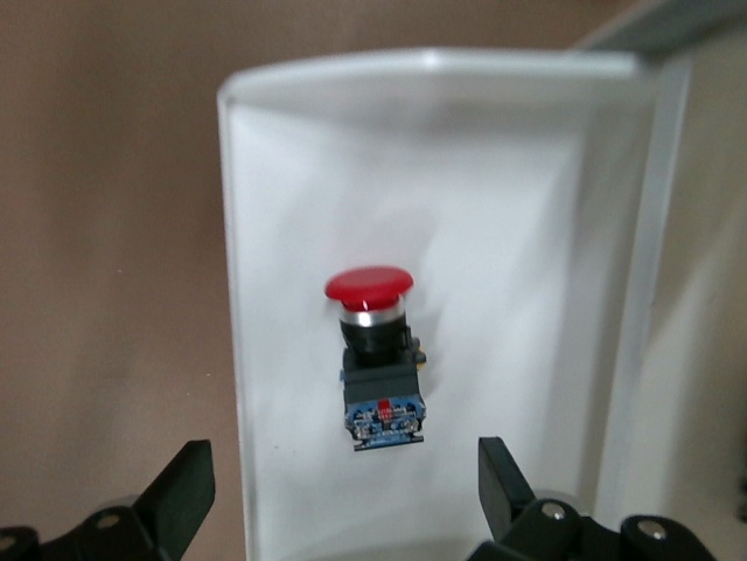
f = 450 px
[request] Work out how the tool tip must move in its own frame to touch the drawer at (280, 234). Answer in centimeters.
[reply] Go 4.5cm left, 7.6cm up and 11.5cm forward.
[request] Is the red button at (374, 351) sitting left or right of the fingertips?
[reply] Confirmed: right.
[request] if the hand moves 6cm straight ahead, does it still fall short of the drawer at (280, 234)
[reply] Yes.
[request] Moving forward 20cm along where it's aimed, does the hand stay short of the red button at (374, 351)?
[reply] No.
